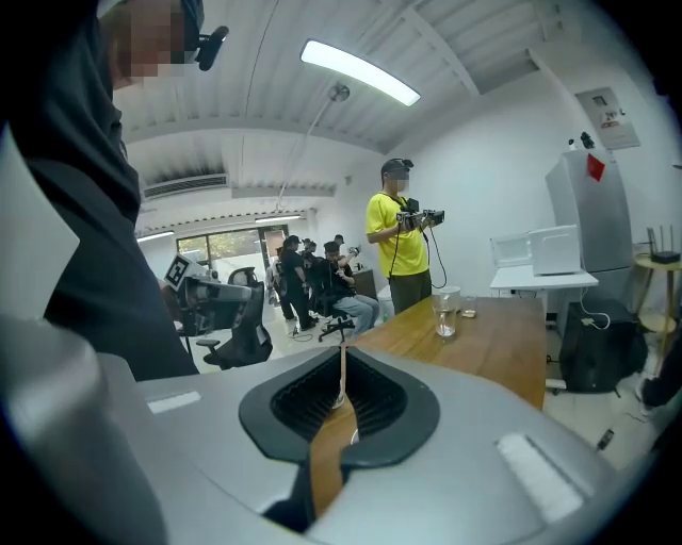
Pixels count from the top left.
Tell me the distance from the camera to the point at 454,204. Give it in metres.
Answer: 1.72 m
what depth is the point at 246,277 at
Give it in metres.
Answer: 1.19 m
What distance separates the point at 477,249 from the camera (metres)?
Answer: 1.59 m
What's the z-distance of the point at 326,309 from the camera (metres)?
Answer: 1.96 m
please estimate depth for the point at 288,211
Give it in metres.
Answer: 4.70 m
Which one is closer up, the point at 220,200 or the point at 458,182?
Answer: The point at 458,182
